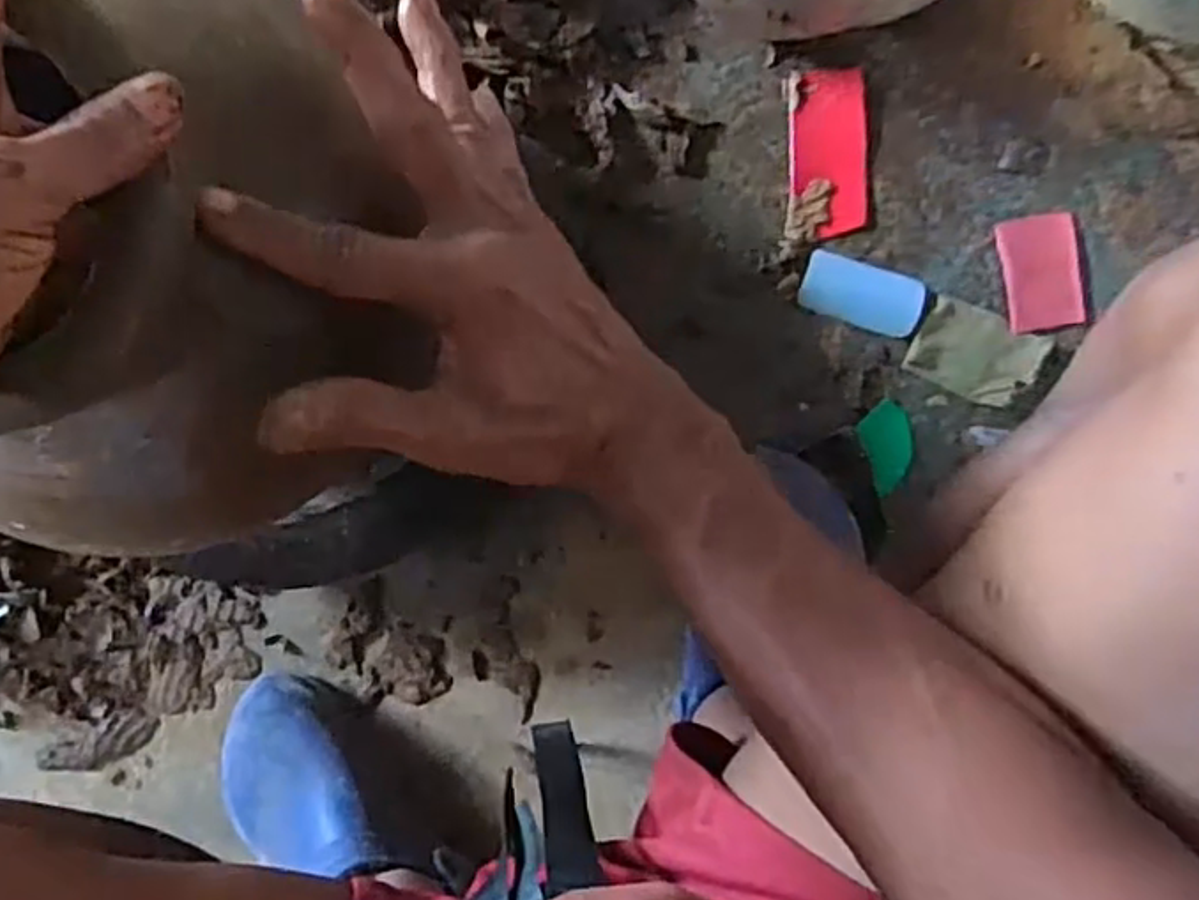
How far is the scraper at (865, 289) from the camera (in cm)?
67.3
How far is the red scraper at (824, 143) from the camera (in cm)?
67.3
